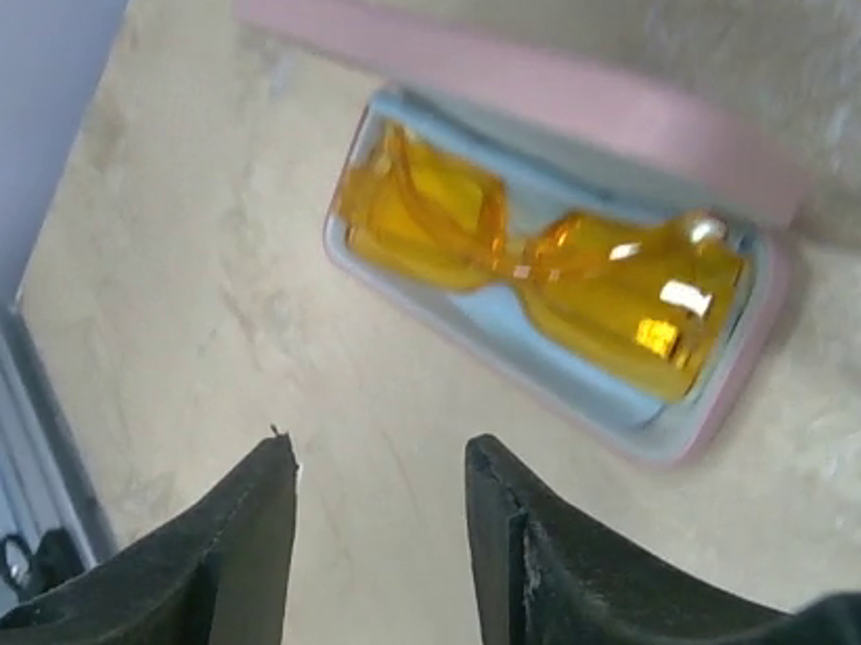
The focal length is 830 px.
How far should the end effector advance along its axis to be level with the pink-rimmed case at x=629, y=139, in cm? Answer in JSON.
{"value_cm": 4.4}
The pink-rimmed case sideways from the fingers: how far, in cm? Answer in JSON. Positive means left.
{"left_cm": -4.7}
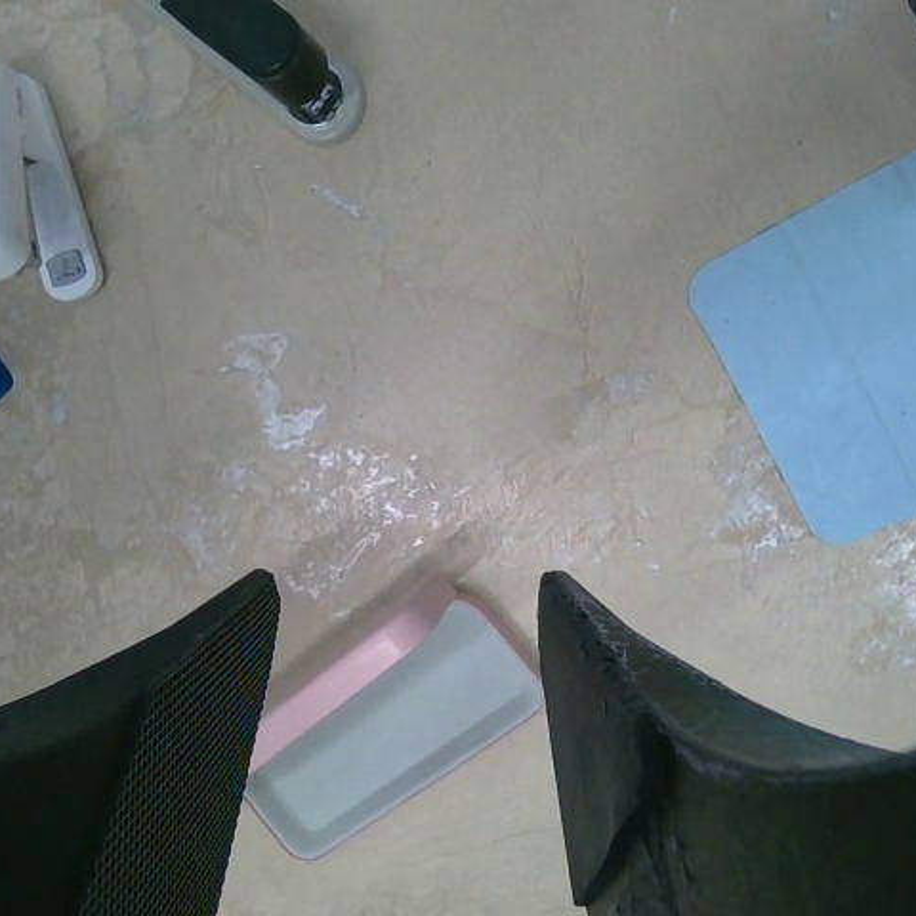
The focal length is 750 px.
How far should the end effector advance along its axis to be level with the light blue cloth at x=878, y=325, in cm? Answer in JSON.
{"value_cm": 16.7}
The light blue cloth at x=878, y=325 sideways from the fingers: how far, in cm? Answer in JSON. Count left as positive.
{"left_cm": -18.9}
